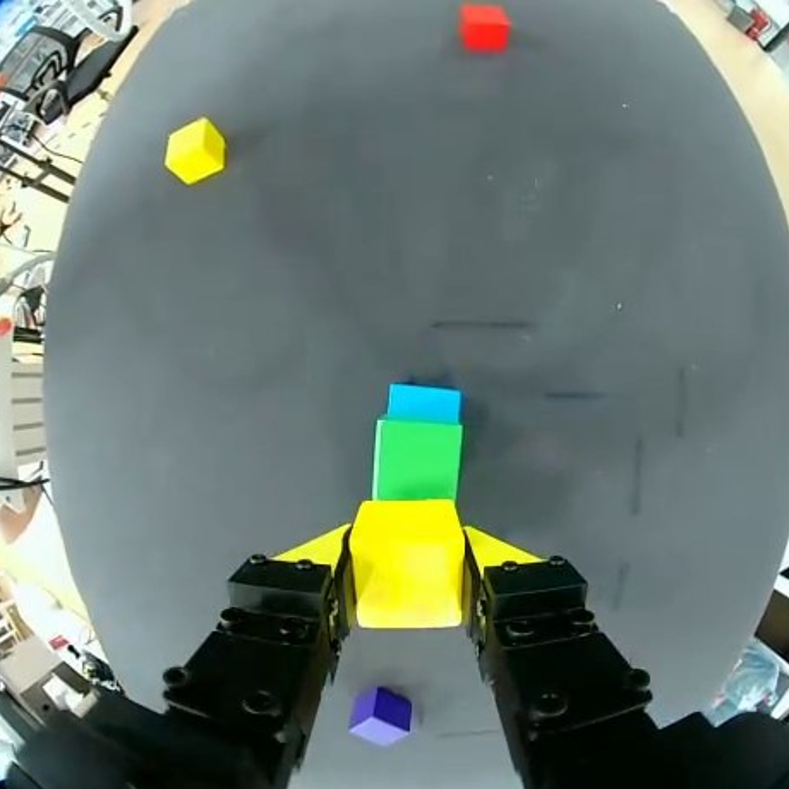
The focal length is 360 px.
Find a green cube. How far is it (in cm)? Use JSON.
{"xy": [415, 467], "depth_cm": 12.5}
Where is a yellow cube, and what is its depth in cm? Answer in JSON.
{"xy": [194, 146], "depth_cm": 14.9}
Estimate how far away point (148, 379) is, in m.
0.184
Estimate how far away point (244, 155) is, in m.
0.176
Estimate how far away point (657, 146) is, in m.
0.168
